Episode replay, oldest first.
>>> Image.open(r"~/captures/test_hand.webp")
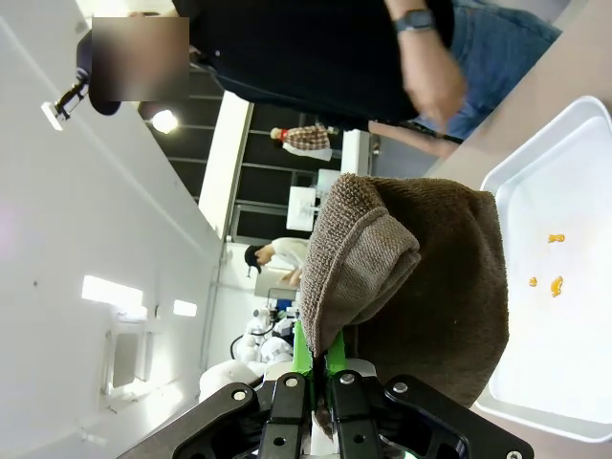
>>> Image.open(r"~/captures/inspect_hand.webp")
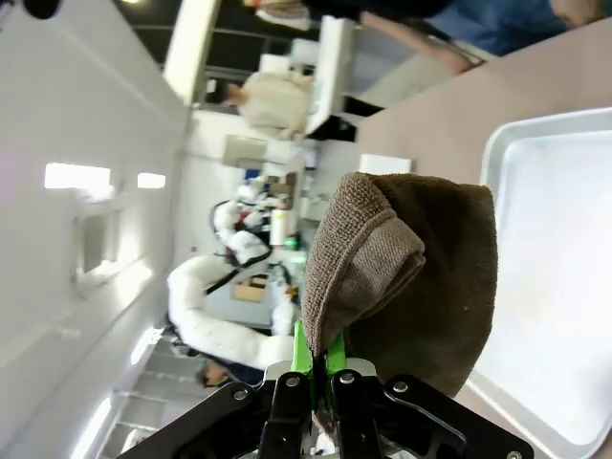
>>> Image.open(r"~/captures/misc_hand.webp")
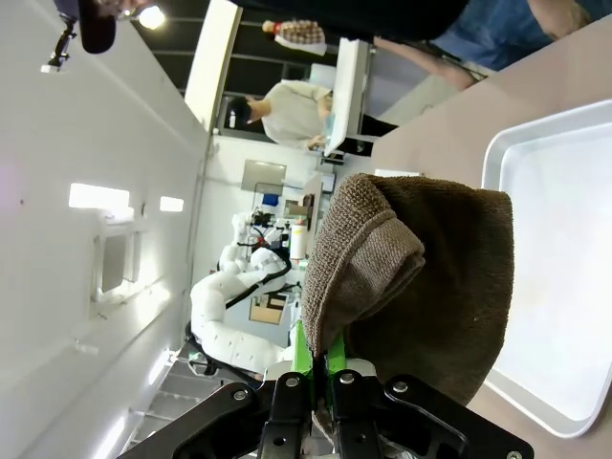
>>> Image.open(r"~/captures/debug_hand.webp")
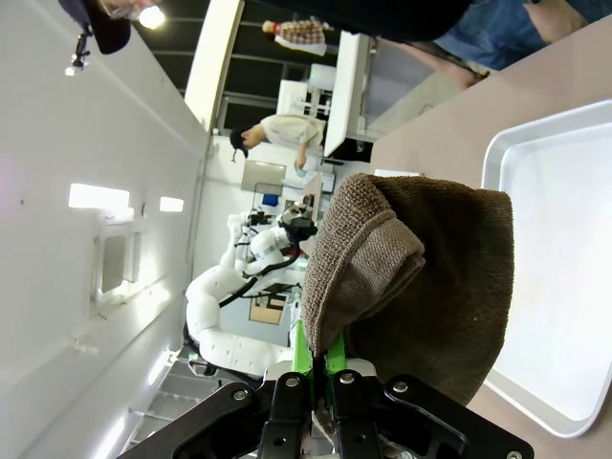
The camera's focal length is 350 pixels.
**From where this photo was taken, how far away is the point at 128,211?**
10.2 ft

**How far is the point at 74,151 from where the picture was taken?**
6.6 ft

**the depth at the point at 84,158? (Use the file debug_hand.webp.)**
7.1 ft

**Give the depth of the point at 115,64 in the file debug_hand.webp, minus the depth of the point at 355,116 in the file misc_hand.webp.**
1.6 ft

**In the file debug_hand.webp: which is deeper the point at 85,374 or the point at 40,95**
the point at 85,374

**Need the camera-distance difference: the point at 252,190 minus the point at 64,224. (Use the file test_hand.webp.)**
16.3 ft

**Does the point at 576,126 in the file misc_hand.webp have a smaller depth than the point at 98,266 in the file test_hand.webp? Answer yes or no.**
yes

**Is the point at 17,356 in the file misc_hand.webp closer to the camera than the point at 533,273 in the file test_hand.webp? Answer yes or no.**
no

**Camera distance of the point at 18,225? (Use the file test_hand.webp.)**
4.6 ft

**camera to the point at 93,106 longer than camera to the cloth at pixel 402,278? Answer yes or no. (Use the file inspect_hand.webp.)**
yes

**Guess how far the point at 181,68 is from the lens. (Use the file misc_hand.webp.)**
18.2 ft

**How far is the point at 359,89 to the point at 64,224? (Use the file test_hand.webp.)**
6.7 ft

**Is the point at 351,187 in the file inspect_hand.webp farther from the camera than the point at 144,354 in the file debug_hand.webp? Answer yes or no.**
no

